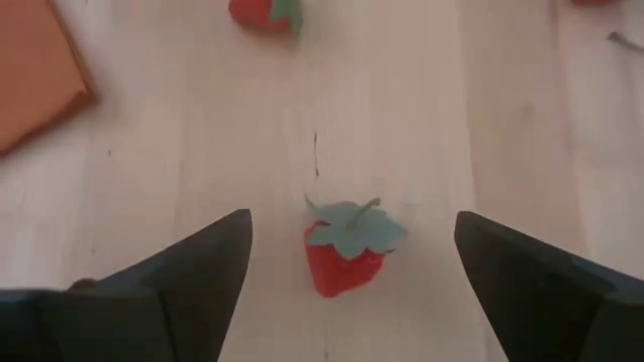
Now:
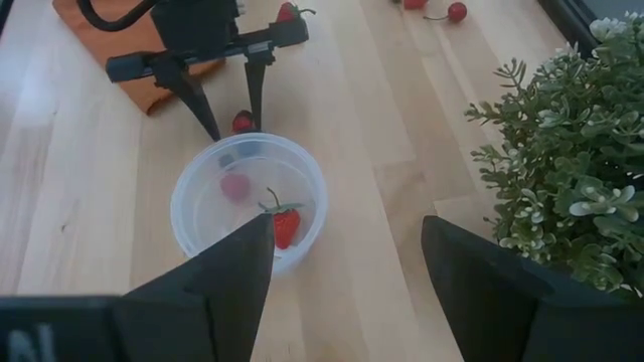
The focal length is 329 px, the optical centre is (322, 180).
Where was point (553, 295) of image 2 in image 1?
on the gripper
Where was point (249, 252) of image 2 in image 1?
on the gripper
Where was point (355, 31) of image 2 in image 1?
[427, 54]
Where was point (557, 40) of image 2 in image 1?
out of view
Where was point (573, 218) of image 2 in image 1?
out of view
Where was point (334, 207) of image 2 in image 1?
out of view
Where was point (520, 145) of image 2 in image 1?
out of view
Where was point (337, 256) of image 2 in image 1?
out of view
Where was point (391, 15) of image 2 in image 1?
[528, 17]
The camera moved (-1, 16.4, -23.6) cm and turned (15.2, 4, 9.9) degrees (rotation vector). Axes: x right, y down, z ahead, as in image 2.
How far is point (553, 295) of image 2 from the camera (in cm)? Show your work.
Same point in image 1: it moves with the camera, so can't triangulate
Depth by eye ≈ 5.9 cm
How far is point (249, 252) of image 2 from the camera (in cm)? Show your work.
Same point in image 1: it moves with the camera, so can't triangulate
Depth by eye ≈ 7.6 cm
